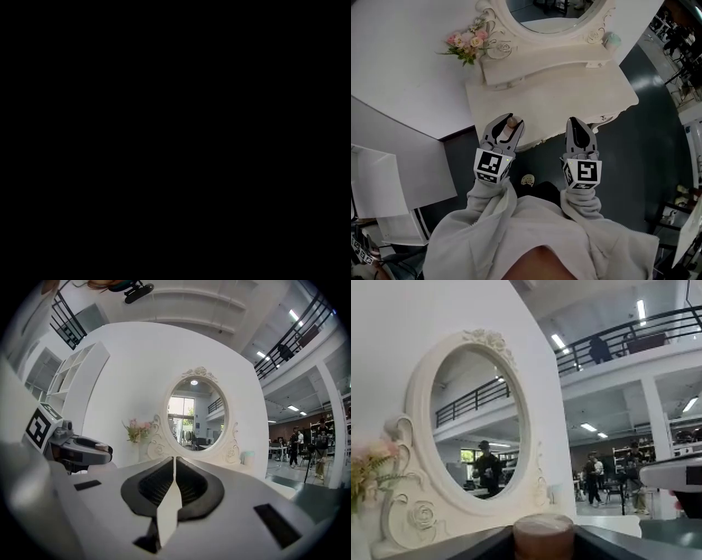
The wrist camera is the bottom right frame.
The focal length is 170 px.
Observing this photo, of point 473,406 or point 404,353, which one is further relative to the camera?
point 473,406

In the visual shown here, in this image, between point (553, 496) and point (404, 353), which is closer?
point (404, 353)

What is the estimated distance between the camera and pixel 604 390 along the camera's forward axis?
2911mm

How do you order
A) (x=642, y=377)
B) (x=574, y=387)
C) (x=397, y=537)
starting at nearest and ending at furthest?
(x=397, y=537) → (x=642, y=377) → (x=574, y=387)

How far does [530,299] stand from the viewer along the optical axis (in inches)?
168.31

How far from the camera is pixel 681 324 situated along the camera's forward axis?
2439 millimetres

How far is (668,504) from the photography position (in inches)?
71.85

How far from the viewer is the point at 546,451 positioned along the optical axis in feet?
2.816

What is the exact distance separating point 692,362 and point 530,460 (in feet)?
10.433

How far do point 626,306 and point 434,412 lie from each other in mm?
5436

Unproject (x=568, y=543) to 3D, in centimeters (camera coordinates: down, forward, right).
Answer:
(6.6, 7.4, 2.1)

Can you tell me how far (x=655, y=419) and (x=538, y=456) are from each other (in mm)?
2419

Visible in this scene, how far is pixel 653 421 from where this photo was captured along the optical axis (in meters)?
2.226

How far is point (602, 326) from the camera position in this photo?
174.23 inches

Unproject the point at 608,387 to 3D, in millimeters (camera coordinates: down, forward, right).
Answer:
(-620, 2807, 1436)

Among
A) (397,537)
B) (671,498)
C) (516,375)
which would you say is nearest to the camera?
(397,537)

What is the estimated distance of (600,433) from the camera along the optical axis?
4.791 metres

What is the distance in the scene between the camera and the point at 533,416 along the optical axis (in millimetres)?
810

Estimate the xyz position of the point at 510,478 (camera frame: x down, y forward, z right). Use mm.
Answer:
(232, 645, -65)

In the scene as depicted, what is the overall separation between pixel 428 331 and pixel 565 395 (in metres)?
3.051

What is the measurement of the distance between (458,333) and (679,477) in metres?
0.674

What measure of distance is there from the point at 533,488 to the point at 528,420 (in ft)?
1.002

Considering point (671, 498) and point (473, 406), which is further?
point (671, 498)
